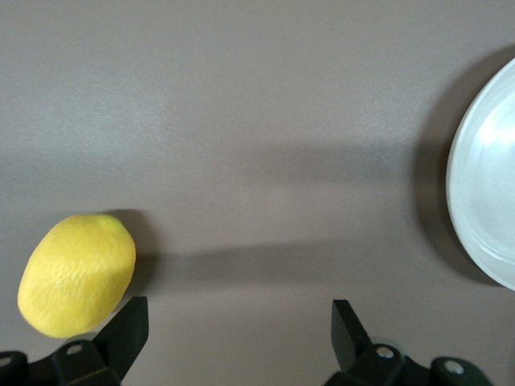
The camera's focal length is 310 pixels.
Is the target, the lemon at (76, 274), left or right of where the fingers are?
A. left
B. right
Answer: A. left
What is the current distance between the fingertips and the beige plate at (491, 202)?
A. 216 millimeters
B. 100 millimeters
Answer: A. 216 millimeters
How much should the hand move up or down, in its own frame, to line up with the lemon at (76, 274)?
Answer: 12 millimeters up
how far forward must the claw go to be level with the lemon at (76, 274)
Answer: 25 millimeters
